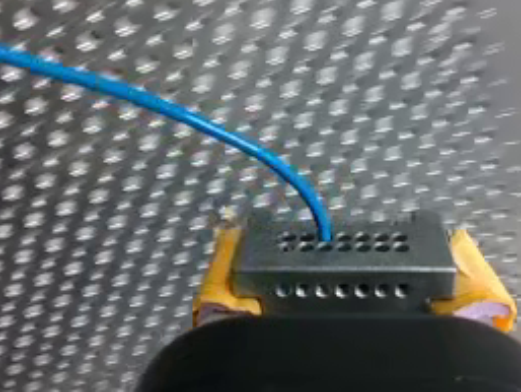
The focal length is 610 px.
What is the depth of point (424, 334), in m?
0.085
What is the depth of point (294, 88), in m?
0.317
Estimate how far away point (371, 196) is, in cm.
36.1
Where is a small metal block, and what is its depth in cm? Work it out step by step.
Location: (382, 269)
Endpoints: (236, 263), (453, 263)
Size in pixels = 453 − 236 = 217 px
Actual size ≈ 4.0 cm
Distance from the camera = focal length × actual size / size in pixels = 610 × 4.0 / 217 = 11.2 cm
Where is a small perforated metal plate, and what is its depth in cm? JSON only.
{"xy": [363, 31], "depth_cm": 30.2}
